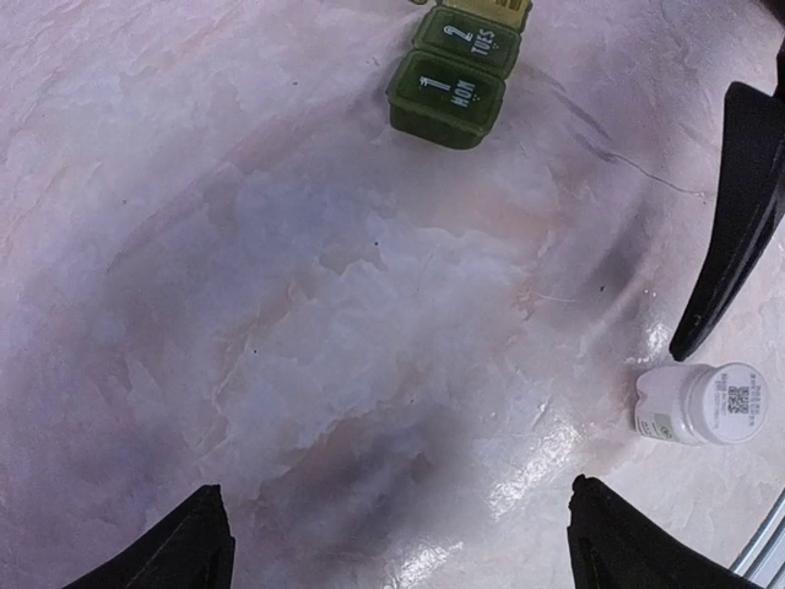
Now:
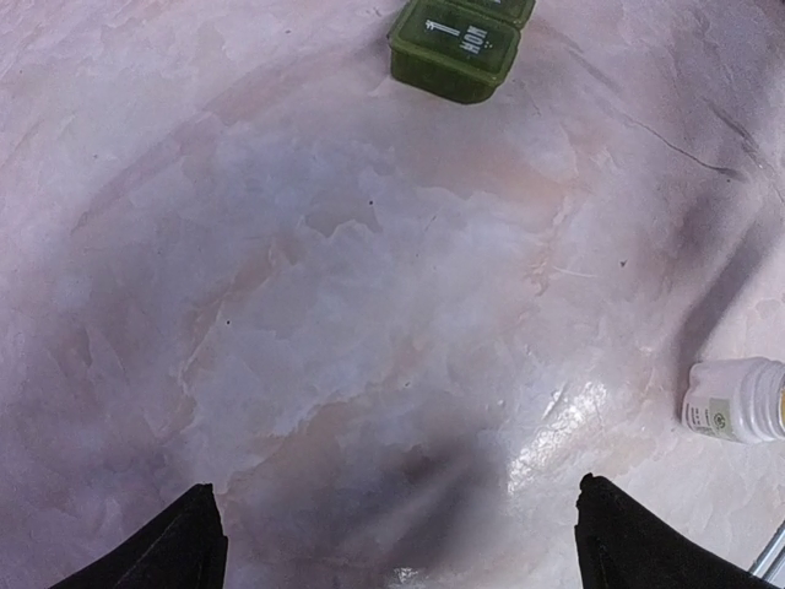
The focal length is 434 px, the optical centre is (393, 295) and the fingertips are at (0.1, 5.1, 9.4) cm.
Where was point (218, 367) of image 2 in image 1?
[248, 390]
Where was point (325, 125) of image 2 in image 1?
[333, 174]
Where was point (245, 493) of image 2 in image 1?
[274, 499]
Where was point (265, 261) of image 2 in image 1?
[286, 297]
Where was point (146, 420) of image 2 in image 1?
[184, 438]
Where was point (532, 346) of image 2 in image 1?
[520, 365]
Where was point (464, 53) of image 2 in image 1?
[454, 107]
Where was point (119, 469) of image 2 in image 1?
[159, 481]
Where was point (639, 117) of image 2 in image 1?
[618, 149]
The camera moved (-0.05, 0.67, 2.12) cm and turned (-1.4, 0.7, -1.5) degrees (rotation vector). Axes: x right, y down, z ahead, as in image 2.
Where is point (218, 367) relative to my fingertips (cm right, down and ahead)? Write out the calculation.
Same point in image 1: (248, 390)
Lens distortion: small
Without the rotation = (248, 390) rotated by (1.4, -0.7, 1.5) degrees = (241, 375)
Parallax in x = 241 - 218 = 23 px
Pixels from centre = 241 - 393 = -152 px
Depth = (focal length × move right - pixels from centre × move ahead) / parallax = (434 × (-0.05) - (-152) × 2.12) / 23 = (-21.7 - (-322.24)) / 23 = 300.54 / 23 = 13.1 cm
Right of the camera ≈ -5.6 cm
Down from the camera ≈ 2.3 cm
From the fingertips = (right, down, depth) - fingertips = (-5.6, 2.3, 13.1) - (0.1, 5.1, 9.4) = (-5.7, -2.8, 3.7) cm
Between the fingers? no
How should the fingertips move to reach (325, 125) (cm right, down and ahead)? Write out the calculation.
Same point in image 1: (333, 174)
Lens distortion: too large to triangulate
Depth ≈ 14.2 cm
Right of the camera ≈ -2.4 cm
Down from the camera ≈ -5.9 cm
From the fingertips = (right, down, depth) - fingertips = (-2.4, -5.9, 14.2) - (0.1, 5.1, 9.4) = (-2.5, -11.0, 4.8) cm
Between the fingers? no
